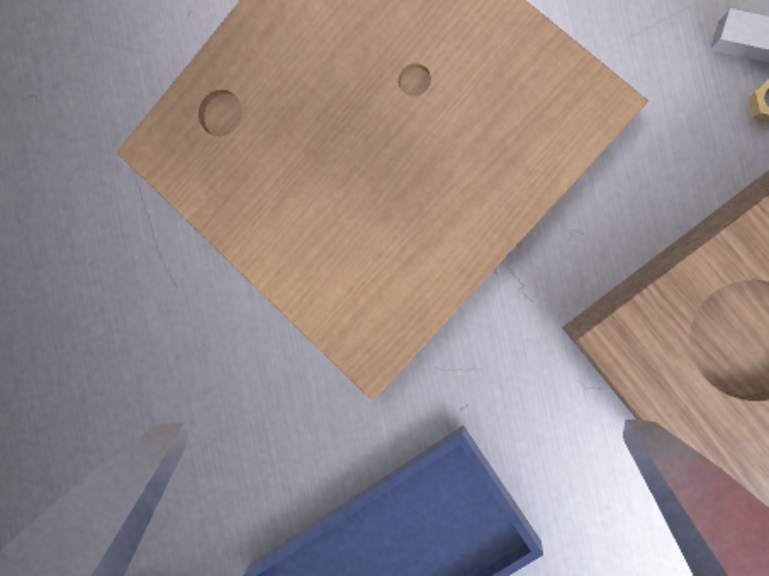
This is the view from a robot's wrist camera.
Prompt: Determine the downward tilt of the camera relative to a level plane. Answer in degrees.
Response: 79 degrees

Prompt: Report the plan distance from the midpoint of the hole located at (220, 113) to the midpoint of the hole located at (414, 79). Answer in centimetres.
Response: 7.5 centimeters

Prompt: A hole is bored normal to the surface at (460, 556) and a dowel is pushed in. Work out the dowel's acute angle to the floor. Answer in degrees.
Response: 90 degrees

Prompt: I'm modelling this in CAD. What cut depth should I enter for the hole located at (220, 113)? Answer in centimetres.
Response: 0.5 centimeters

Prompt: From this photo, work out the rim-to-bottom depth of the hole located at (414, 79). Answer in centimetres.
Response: 0.5 centimeters

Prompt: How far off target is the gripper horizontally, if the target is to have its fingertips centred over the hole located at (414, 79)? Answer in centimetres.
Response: 10.3 centimeters

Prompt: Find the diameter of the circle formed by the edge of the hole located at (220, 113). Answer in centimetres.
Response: 1.8 centimeters

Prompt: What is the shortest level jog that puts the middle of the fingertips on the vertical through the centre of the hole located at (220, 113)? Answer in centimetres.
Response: 12.6 centimeters

